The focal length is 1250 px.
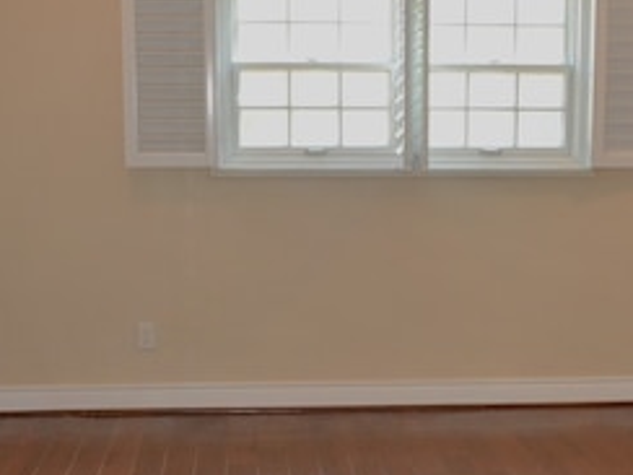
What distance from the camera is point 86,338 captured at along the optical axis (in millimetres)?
5987

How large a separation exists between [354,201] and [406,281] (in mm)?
459

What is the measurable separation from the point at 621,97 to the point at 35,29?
2721mm

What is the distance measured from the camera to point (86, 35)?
5.87 meters

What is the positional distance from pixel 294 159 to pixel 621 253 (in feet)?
5.41

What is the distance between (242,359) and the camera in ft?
19.7

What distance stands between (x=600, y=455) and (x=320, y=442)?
48.3 inches

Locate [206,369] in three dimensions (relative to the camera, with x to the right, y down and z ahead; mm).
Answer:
(-529, 639, 6025)

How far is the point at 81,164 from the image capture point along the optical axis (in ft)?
19.4

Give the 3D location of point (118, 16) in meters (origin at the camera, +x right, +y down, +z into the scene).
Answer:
(-0.89, -0.99, 5.85)

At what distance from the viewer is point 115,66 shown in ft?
19.3

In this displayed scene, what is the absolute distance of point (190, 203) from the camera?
5.93 meters

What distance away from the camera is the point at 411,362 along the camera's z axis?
6054mm

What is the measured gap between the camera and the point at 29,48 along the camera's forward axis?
5872 millimetres

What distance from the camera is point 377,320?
237 inches

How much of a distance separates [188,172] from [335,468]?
1.63m

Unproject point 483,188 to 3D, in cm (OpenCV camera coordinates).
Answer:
(80, -23, 599)

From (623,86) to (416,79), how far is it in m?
0.99
